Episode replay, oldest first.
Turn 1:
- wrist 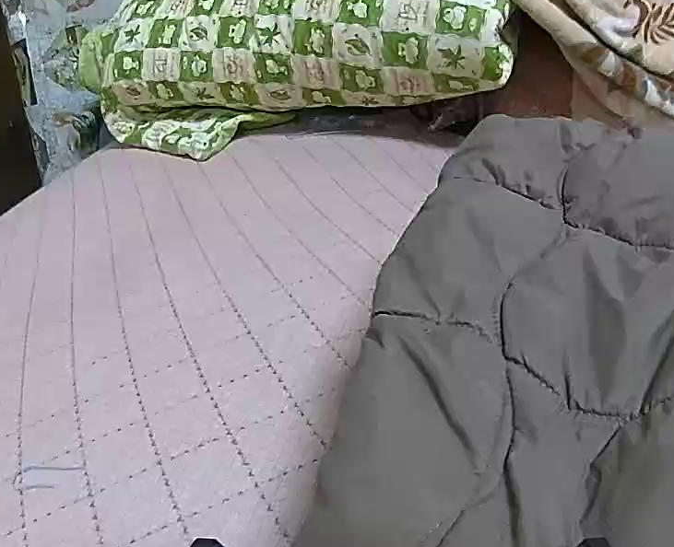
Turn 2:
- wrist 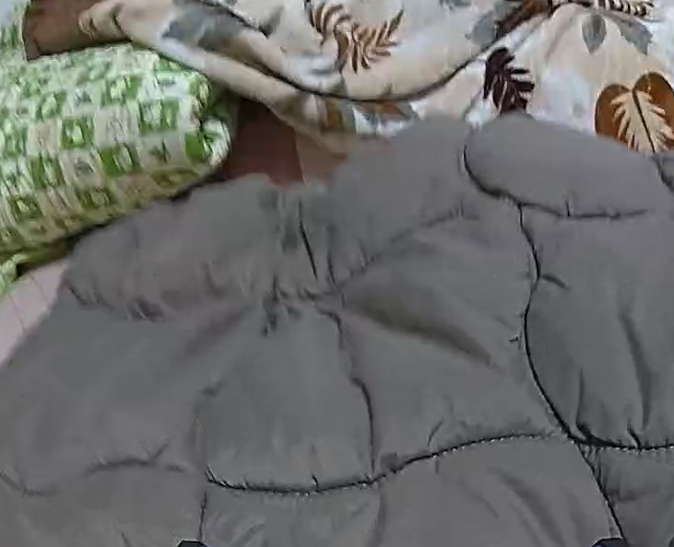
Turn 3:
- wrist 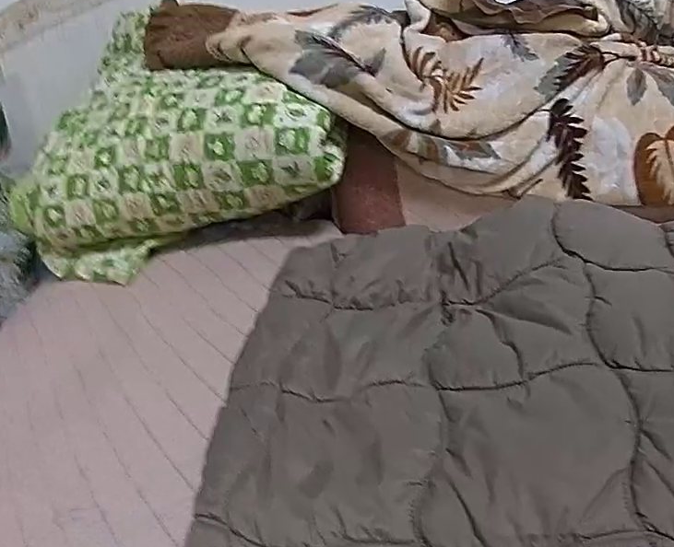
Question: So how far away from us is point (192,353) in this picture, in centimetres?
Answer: around 56.4 centimetres

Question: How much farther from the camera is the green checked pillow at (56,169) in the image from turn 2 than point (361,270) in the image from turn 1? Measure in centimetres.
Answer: 18.5 centimetres

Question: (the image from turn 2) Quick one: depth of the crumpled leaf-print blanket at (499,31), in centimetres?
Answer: around 57.1 centimetres

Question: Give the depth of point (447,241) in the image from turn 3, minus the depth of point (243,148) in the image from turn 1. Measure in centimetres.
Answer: -20.4 centimetres

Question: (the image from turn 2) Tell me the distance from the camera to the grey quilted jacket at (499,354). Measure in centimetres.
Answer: around 14.2 centimetres

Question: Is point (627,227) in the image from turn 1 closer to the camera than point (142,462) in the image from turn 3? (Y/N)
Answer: Y

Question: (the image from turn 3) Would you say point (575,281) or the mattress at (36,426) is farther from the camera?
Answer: the mattress at (36,426)

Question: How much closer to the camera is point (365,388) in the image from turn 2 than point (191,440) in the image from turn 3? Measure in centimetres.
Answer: 28.7 centimetres

